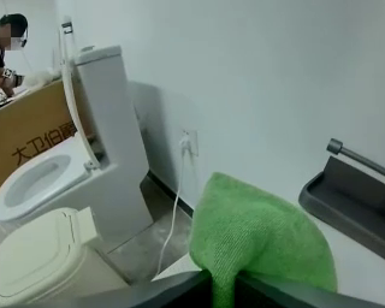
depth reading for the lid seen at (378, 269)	4.0 in
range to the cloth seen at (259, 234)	3.6 in
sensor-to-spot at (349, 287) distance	4.0 in
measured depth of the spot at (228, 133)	15.6 in
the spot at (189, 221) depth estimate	32.0 in
